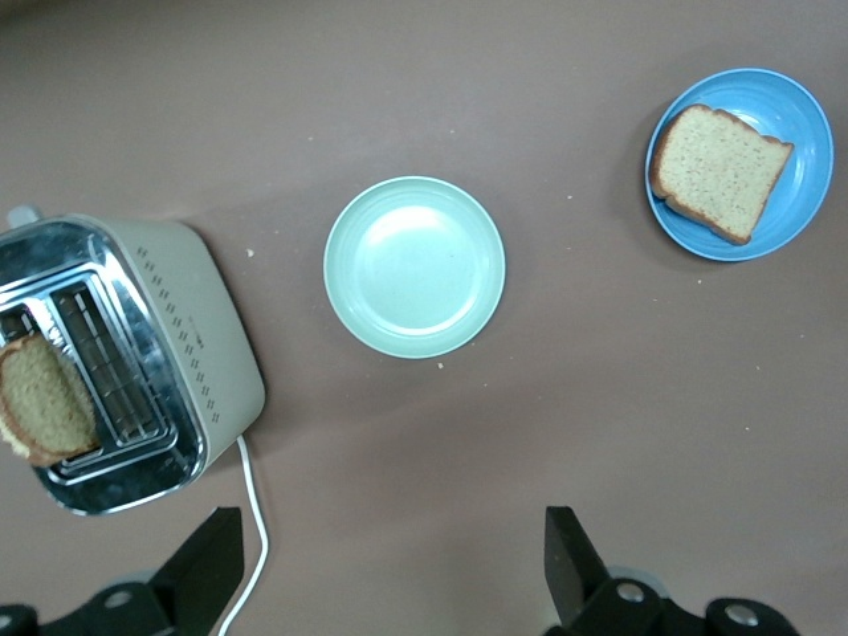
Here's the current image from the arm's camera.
**Question:** What move in the plane perpendicular to the gripper's axis makes the tool tip face the toaster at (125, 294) head-on?
**Answer:** left by 23.5 cm, then up by 6.3 cm

**Question:** Tool tip moves 60 cm along its heading. Still short of the toaster afterwards?
**Answer:** nope

